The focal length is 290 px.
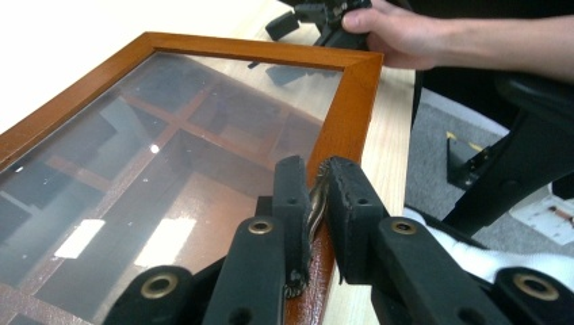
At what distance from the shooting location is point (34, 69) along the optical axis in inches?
10.52

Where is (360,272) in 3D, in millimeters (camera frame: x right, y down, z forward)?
(20, 30, 81)

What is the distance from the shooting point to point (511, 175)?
0.413 metres

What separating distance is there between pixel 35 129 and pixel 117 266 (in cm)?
12.9

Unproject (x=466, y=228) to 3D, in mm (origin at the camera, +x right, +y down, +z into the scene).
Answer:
(308, 113, 503)

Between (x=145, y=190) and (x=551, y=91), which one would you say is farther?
(x=551, y=91)

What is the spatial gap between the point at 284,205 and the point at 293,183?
1.2 centimetres

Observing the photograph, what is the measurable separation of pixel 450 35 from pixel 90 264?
14.50 inches

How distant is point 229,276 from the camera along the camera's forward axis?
0.057 meters

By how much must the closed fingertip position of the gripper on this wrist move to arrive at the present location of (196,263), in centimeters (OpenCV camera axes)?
(-4.7, 3.4, 0.7)

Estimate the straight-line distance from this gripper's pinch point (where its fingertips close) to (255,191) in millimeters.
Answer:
55

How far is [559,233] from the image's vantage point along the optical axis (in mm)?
1273

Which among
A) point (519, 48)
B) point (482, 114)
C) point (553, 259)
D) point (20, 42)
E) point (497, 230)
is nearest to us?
point (20, 42)

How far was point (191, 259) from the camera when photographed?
0.123m

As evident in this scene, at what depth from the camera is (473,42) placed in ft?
1.028

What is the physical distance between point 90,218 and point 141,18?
29.8cm

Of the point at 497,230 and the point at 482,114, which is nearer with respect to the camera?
the point at 497,230

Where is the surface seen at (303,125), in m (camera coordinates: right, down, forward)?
(0.011, -0.024, 0.191)

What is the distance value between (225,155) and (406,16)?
0.256 m

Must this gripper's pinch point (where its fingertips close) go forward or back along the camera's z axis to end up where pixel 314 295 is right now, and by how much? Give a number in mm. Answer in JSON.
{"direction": "back", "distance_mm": 26}

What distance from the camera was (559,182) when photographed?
1.209m

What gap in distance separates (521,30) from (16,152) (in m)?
0.445

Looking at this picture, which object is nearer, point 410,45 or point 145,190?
point 145,190

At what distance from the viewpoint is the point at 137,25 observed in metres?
0.342

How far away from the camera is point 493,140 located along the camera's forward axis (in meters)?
1.683

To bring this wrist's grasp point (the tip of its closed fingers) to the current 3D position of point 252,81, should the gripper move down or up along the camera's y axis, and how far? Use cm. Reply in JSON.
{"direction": "up", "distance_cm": 7.0}

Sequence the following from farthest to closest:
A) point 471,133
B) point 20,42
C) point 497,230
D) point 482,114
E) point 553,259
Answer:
point 471,133 > point 482,114 > point 497,230 > point 553,259 > point 20,42
